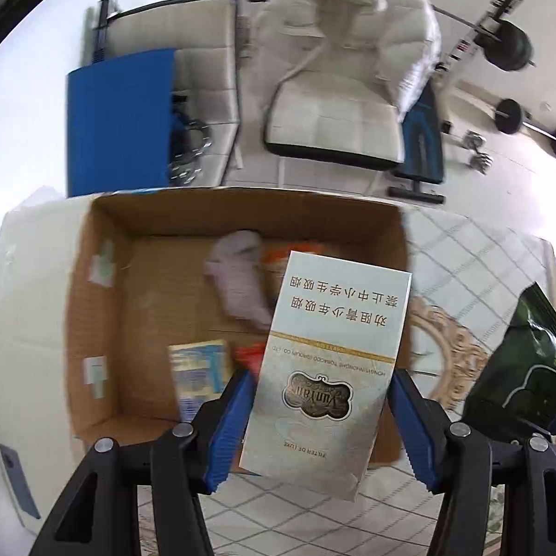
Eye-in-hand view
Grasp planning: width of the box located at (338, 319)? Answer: approximately 4.9 centimetres
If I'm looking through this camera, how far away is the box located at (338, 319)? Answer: approximately 10.7 centimetres
